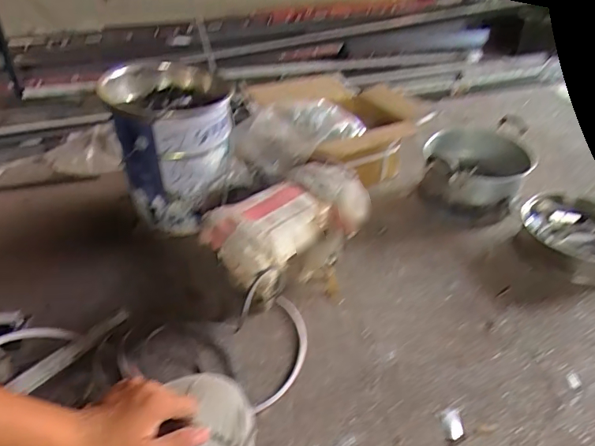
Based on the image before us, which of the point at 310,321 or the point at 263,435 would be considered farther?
the point at 310,321

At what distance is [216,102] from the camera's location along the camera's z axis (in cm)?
112.9

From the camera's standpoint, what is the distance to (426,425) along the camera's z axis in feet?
2.757

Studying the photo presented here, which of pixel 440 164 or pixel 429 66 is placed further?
pixel 429 66

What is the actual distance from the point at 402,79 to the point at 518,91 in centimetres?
53.9

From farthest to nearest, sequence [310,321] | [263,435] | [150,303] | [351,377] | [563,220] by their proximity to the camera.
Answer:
[563,220]
[150,303]
[310,321]
[351,377]
[263,435]

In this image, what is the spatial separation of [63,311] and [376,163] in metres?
0.965

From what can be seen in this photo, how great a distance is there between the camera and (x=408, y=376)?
3.022ft

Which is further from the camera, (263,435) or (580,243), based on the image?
(580,243)

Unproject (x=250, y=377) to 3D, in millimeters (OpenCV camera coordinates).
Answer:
(-91, 298, 901)

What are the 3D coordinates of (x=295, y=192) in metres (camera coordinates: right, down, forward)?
(-0.004, -0.069, 1.052)

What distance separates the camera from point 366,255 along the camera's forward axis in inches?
47.73

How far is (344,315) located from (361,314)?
0.037 metres

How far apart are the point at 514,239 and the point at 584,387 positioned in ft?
1.475

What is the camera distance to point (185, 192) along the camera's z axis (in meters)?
1.182

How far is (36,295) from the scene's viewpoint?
1.183 m

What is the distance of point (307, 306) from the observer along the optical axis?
1.065m

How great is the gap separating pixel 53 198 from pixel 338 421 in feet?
3.653

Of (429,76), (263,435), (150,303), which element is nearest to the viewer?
(263,435)

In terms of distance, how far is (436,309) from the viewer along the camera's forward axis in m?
1.063

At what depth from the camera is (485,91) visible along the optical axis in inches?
84.22

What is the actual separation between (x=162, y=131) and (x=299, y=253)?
1.364 ft

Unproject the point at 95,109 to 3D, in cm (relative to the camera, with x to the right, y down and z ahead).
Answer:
(-80.0, -45.2, 184.9)
